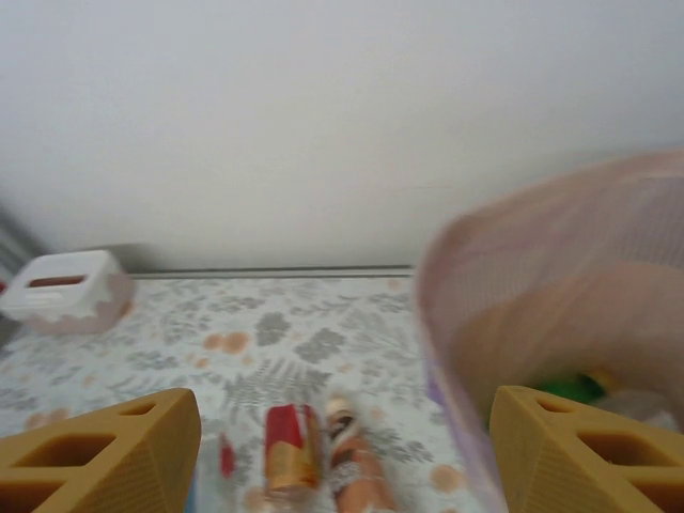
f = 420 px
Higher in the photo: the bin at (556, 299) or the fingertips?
the bin at (556, 299)
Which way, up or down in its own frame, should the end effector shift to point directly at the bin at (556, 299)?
down
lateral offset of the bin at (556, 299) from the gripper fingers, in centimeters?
right: 18.4cm
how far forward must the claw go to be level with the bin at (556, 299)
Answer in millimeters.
240mm
